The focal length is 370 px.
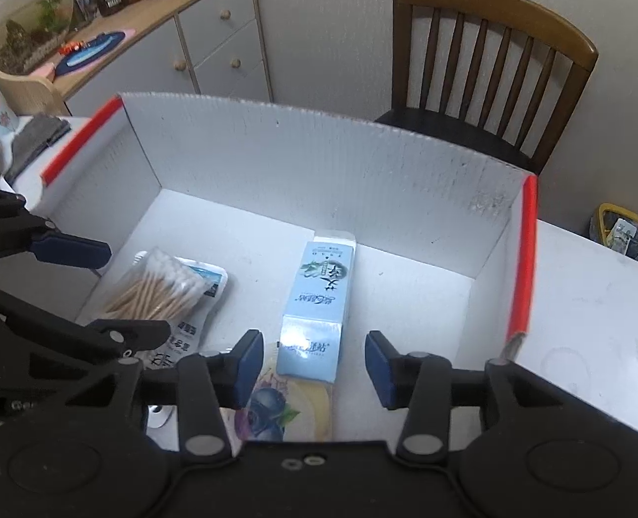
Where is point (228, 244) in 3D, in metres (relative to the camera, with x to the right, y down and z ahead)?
(-0.069, -0.011, 0.276)

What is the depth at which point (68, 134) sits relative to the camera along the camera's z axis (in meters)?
0.39

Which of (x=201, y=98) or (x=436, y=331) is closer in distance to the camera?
(x=201, y=98)

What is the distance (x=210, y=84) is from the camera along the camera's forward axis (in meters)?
0.74

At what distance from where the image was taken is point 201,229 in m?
0.28

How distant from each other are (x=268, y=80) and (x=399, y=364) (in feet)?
3.47

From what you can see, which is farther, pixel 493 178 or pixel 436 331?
pixel 436 331

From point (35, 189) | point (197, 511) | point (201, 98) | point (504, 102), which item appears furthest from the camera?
point (504, 102)

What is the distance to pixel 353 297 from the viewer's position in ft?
0.81

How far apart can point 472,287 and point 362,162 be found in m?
0.12

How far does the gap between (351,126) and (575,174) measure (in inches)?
38.63

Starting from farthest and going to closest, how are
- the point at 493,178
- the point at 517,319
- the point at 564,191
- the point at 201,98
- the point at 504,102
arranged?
1. the point at 564,191
2. the point at 504,102
3. the point at 201,98
4. the point at 493,178
5. the point at 517,319

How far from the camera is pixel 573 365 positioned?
0.21 m

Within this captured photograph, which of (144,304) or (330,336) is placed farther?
(144,304)

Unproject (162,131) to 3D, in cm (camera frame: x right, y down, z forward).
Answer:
(-11.5, -9.3, 24.3)

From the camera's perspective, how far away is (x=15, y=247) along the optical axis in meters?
0.14

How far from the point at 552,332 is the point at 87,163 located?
35.1 cm

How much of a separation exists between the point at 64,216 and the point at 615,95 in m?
1.04

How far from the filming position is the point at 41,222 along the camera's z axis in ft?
0.52

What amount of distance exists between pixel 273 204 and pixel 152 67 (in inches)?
19.62

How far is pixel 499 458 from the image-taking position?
50 millimetres

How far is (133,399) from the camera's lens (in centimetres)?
7.1

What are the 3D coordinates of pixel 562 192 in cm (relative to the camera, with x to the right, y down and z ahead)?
(72.3, -19.5, 91.3)
